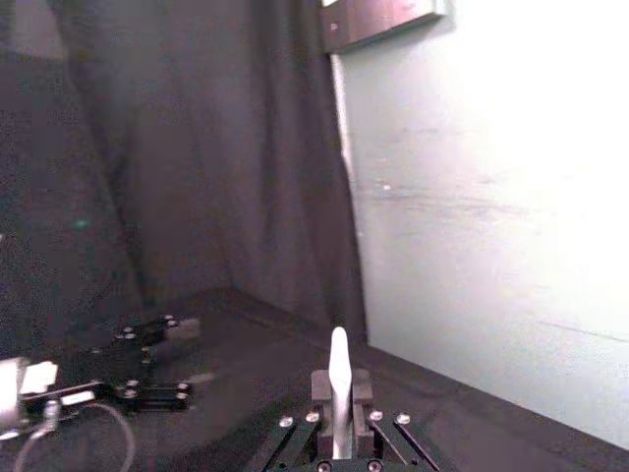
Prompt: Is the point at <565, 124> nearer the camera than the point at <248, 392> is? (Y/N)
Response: N.

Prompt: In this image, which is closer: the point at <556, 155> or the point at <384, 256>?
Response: The point at <556, 155>.

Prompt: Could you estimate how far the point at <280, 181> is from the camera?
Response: About 885mm.

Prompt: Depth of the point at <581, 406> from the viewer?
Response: About 659mm.

